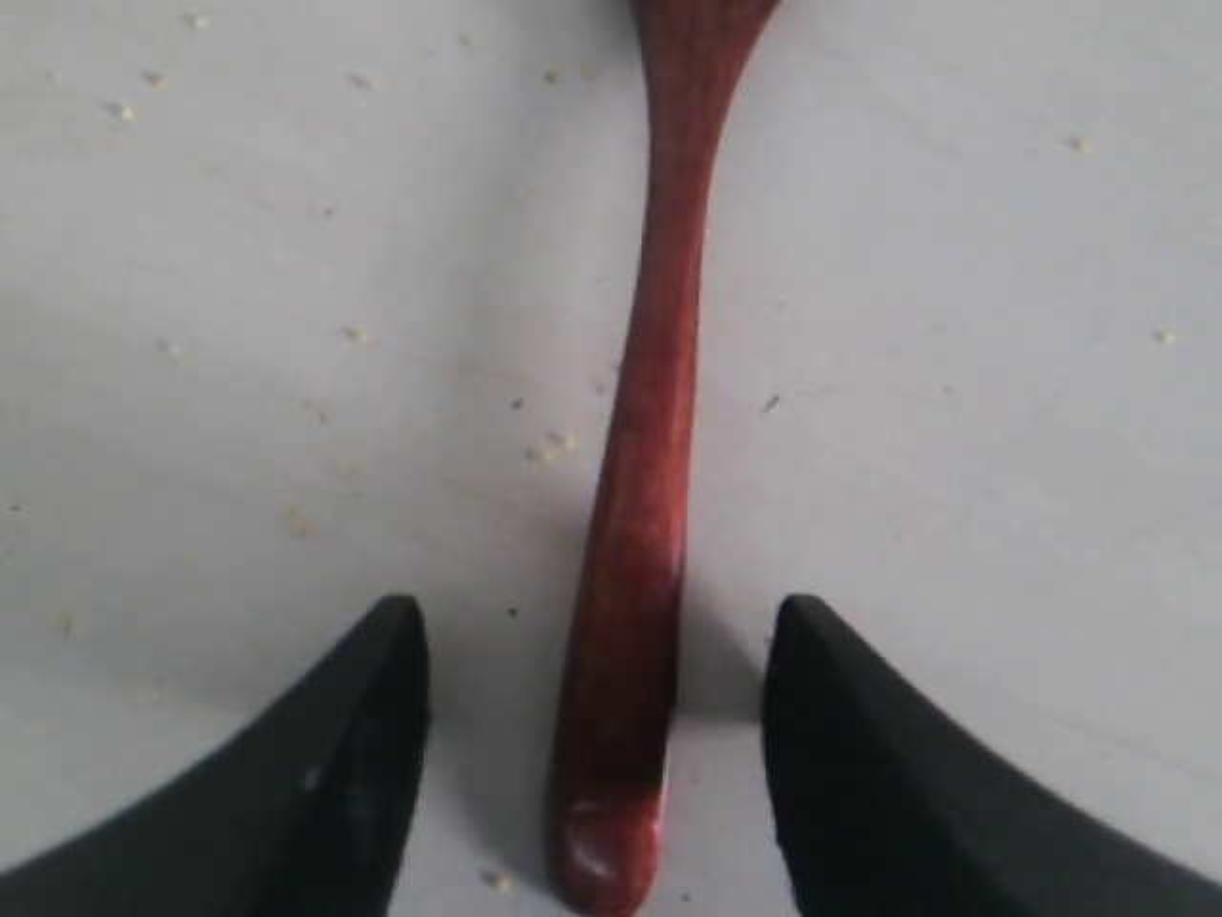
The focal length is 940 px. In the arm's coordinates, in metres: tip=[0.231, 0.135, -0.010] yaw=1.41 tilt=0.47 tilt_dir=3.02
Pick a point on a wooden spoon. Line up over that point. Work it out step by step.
Wooden spoon: pixel (621, 667)
Spot straight below the gripper: (603, 667)
Gap right in the image ≈ 0.002 m
Gap up in the image ≈ 0.000 m
Image right, in the arm's axes = (cos(yaw), sin(yaw)) = (cos(1.41), sin(1.41)) = (0.160, 0.987)
Image up, in the arm's axes = (-sin(yaw), cos(yaw)) = (-0.987, 0.160)
Move = gap right · image right + gap up · image up = 0.002 · (0.160, 0.987) + 0.000 · (-0.987, 0.160) = (0.000, 0.002) m
New position = tip + move = (0.231, 0.135) + (0.000, 0.002) = (0.231, 0.137) m
Distance to move = √(0.000² + 0.002²) = 0.002 m
Already lined up (within 0.02 m)? 0.002 < 0.02, so yes
